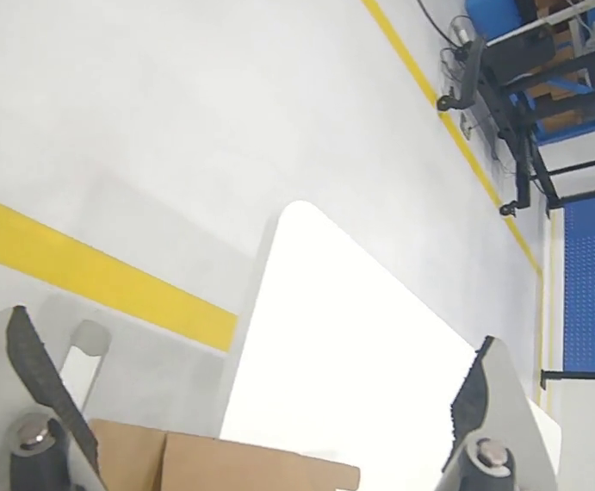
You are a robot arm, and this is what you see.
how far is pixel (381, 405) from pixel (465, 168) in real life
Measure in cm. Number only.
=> 229.7
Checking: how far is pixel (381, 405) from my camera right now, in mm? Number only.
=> 348
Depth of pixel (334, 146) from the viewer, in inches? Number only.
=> 58.3
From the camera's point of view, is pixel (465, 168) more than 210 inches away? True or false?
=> False.
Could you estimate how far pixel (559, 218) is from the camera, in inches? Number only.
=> 147.7
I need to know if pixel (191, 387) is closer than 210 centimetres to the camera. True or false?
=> True.
